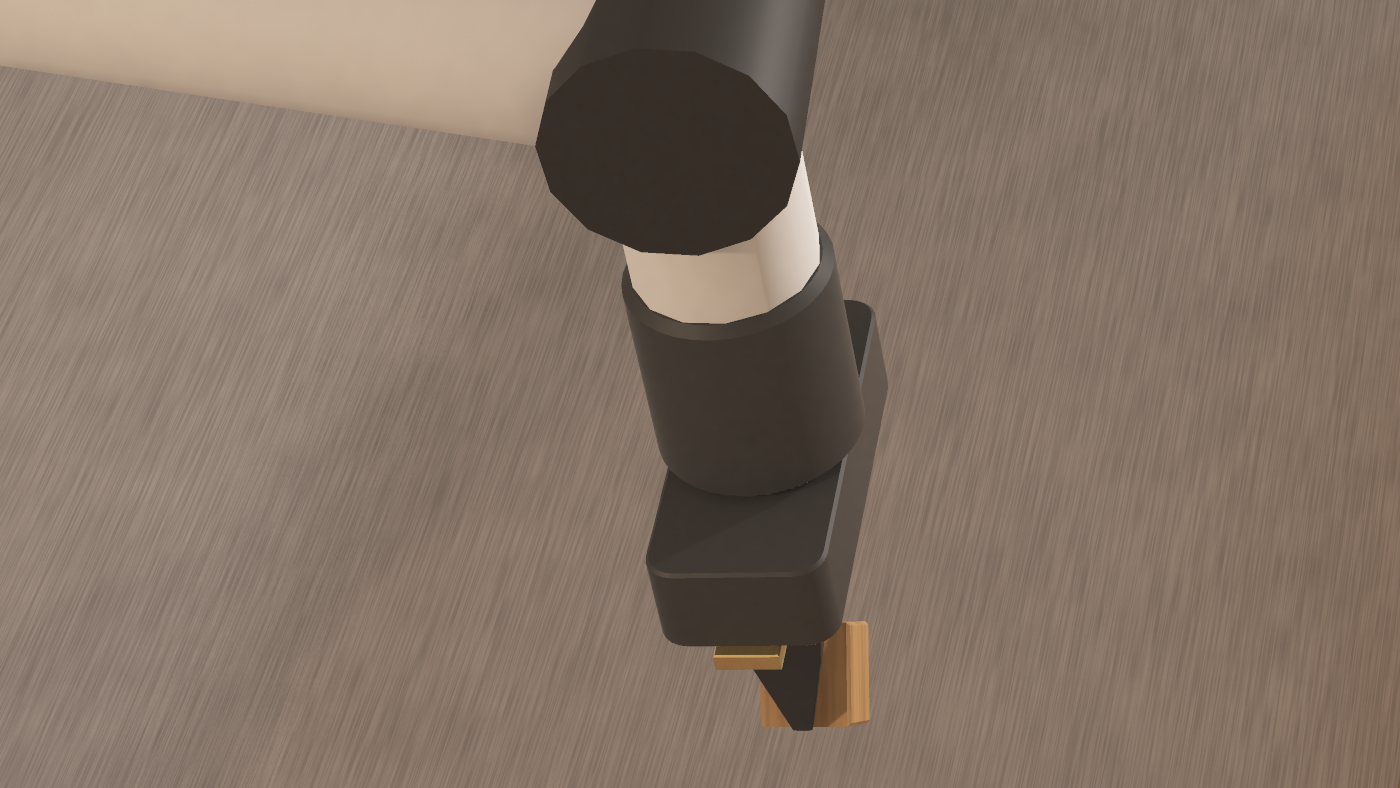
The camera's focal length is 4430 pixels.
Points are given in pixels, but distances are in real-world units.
what is distance between pixel x=888, y=442 and pixel x=807, y=46 0.59 m
Depth order question: does pixel x=1274, y=316 come after pixel x=807, y=46 going away from the camera? Answer yes or no. Yes
How far into the scene is pixel x=449, y=26, counting from the camera? 1.20 m
How far is pixel x=717, y=644 from me, looking through this camera? 1.29 m
